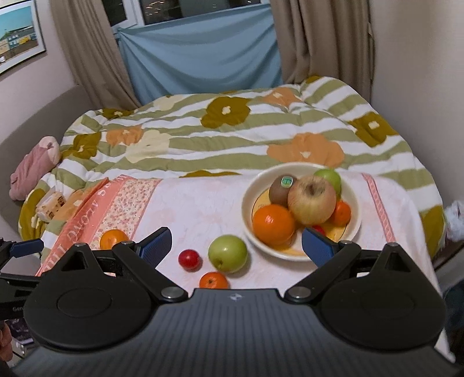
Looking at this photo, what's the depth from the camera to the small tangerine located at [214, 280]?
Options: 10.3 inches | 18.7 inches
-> 10.3 inches
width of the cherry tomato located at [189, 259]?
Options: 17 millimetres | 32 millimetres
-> 32 millimetres
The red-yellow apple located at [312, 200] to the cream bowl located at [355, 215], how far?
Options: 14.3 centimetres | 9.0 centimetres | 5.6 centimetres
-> 9.0 centimetres
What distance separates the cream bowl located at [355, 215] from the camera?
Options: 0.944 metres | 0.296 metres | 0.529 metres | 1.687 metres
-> 0.296 metres
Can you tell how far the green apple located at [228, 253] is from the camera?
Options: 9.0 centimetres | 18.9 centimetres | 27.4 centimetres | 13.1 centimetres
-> 27.4 centimetres
